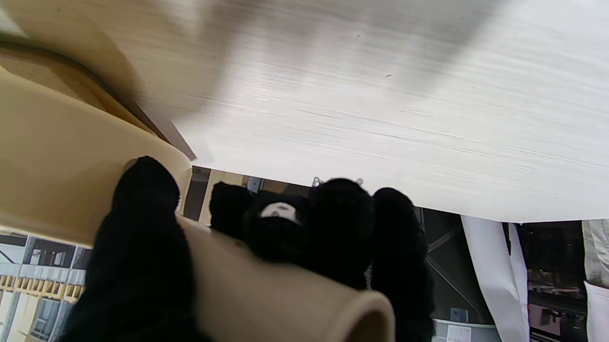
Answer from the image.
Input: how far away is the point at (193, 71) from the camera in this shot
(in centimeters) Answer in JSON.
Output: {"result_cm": 16.6}
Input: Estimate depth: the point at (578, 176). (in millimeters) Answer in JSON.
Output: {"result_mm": 222}
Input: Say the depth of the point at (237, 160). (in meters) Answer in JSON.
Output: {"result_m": 0.334}
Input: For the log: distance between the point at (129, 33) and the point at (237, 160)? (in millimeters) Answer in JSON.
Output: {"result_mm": 201}
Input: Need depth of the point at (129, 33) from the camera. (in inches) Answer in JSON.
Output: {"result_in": 5.6}
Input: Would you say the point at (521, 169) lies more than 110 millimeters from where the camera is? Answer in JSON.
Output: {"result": true}
